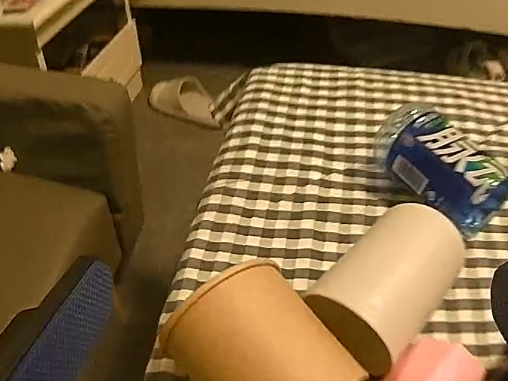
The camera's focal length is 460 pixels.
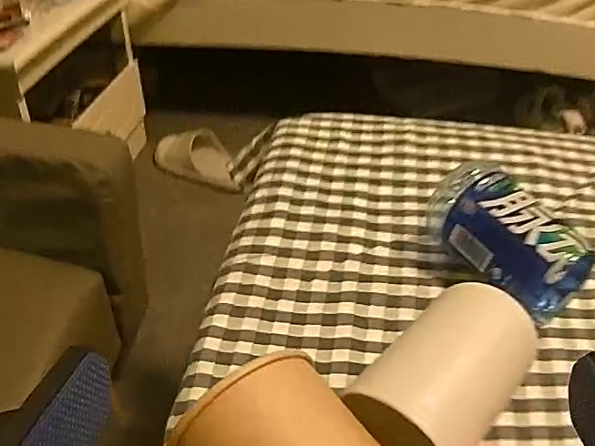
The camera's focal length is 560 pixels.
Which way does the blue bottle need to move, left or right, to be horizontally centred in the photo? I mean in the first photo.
left
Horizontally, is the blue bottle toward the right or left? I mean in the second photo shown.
right
